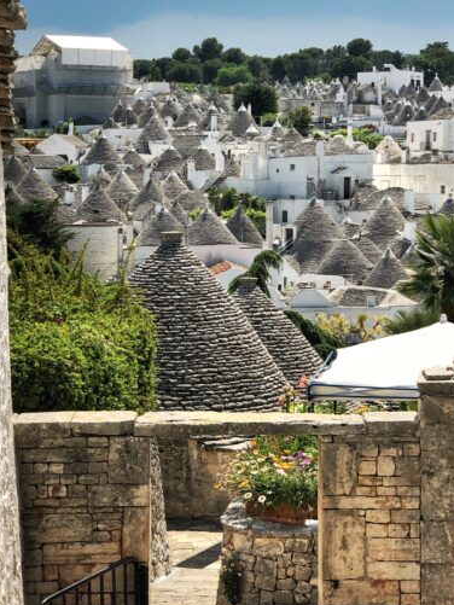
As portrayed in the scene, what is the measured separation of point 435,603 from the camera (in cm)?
1071

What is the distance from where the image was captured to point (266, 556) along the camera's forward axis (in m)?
13.7

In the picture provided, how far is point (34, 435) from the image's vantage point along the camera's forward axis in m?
10.7

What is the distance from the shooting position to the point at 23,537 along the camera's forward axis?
35.6 ft

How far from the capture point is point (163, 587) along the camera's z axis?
16.0 meters

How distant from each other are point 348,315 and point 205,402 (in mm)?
26402

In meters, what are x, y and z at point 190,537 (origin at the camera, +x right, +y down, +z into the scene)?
(-0.51, 3.30, 18.53)

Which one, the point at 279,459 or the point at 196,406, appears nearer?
the point at 279,459

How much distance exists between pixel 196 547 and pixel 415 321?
33.4 ft

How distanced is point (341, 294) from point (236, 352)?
28.1 m

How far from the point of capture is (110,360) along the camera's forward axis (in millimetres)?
12502

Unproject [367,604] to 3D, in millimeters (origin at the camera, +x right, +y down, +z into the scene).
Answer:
(1156, 2478, 10807)

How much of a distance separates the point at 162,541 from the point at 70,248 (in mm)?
17085

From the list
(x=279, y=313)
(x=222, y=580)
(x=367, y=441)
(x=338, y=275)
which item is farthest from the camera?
(x=338, y=275)

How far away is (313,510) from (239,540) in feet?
2.76

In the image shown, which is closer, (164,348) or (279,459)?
(279,459)

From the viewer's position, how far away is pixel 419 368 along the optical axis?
13.8 meters

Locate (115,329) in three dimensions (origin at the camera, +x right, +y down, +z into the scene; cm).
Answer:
(-114, 27, 1350)

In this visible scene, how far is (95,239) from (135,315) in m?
18.2

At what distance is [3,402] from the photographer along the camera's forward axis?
26.6 ft

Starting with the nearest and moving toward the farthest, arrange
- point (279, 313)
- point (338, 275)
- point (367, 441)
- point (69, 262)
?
point (367, 441), point (69, 262), point (279, 313), point (338, 275)

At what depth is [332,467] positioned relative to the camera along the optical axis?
10697 mm

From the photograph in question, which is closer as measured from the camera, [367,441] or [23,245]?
[367,441]
